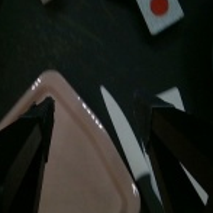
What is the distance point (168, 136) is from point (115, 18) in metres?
0.172

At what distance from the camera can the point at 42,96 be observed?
0.816ft

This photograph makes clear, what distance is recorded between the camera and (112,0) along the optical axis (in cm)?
25.5

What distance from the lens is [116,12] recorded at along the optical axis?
0.254 m

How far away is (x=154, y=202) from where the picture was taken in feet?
0.794

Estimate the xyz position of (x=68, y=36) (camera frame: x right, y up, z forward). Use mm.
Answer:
(-43, 60, 255)

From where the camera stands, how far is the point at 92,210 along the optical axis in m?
0.247

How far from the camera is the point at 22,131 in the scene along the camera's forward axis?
98 mm

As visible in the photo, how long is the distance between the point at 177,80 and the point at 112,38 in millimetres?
77

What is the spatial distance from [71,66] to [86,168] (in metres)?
0.086

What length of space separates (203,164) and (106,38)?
189mm

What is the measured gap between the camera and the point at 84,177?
24.8 cm

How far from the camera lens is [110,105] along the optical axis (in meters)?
0.249

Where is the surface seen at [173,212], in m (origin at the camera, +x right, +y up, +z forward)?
(0.030, -0.035, 0.109)
